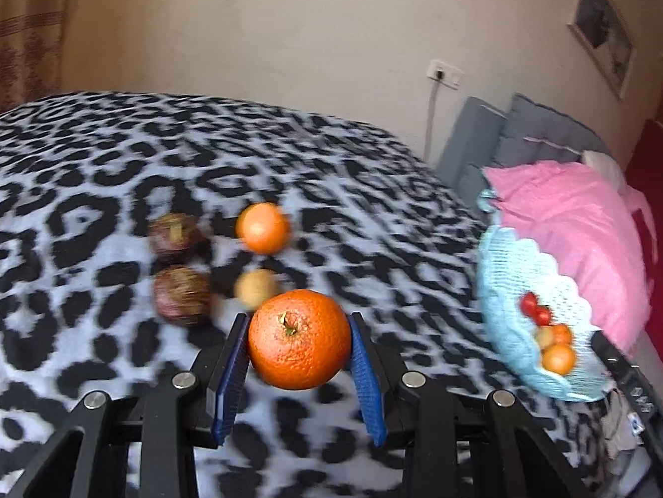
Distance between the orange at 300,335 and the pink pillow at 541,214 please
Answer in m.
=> I get 1.273 m.
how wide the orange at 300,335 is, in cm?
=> Best guess: 3.7 cm.
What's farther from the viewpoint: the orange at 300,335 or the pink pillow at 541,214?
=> Farther: the pink pillow
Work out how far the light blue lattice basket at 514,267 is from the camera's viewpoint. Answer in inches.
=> It's 11.8 in away.
